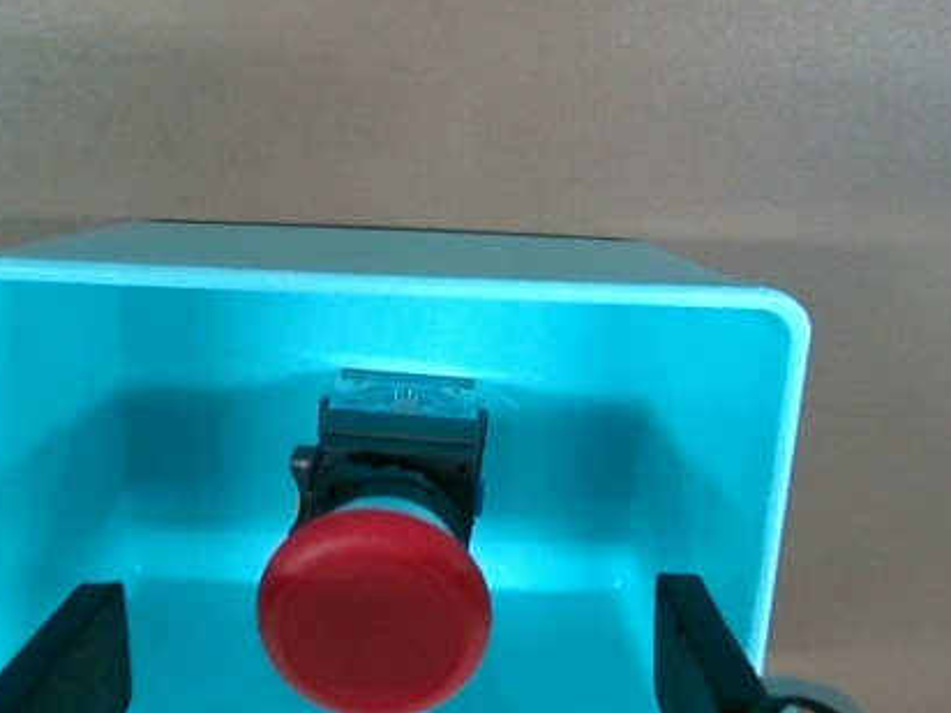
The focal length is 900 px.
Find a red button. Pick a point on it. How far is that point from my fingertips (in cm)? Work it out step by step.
Where the fingertips would meet: at (396, 599), depth ~ 16.4 cm
Red button: at (377, 603), depth ~ 14.8 cm
Forward = object depth - fingertip depth = 14.8 - 16.4 = -1.6 cm
Right of the fingertips ~ -0.2 cm
Down from the fingertips ~ -0.6 cm
Total distance = sqrt(forward**2 + right**2 + down**2) = sqrt((-1.6)**2 + (-0.2)**2 + (-0.6)**2) = 1.7 cm
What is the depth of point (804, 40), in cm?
20.3
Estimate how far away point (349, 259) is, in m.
0.173
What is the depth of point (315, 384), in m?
0.225
